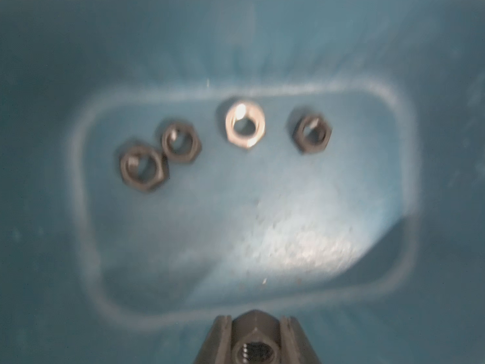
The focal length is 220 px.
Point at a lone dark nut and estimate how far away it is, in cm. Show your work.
Location: (311, 132)
Endpoints: (295, 126), (328, 140)
Size in the image = √((328 - 295)² + (140 - 126)²) = 36 px
Real size ≈ 2.2 cm
Distance from the camera = focal length × real size / size in the image = 220 × 2.2 / 36 = 13.4 cm
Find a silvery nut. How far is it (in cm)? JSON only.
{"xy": [245, 125], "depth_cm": 13.4}
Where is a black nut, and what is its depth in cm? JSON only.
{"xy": [254, 353], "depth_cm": 9.1}
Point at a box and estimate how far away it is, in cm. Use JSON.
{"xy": [13, 109], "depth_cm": 9.8}
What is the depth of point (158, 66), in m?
0.12
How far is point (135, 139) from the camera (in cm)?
13.0
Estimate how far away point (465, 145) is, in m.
0.12
